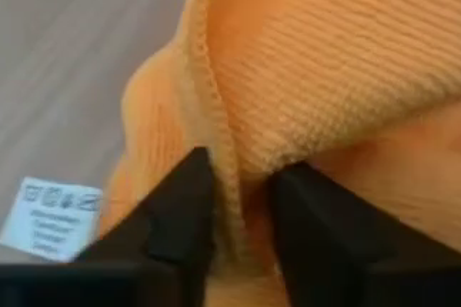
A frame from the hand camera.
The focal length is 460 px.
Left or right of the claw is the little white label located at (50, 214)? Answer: left
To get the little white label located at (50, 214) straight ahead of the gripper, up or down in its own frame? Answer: down
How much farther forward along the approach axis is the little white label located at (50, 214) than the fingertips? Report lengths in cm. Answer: 1.6
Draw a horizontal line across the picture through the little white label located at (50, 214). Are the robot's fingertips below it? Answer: no
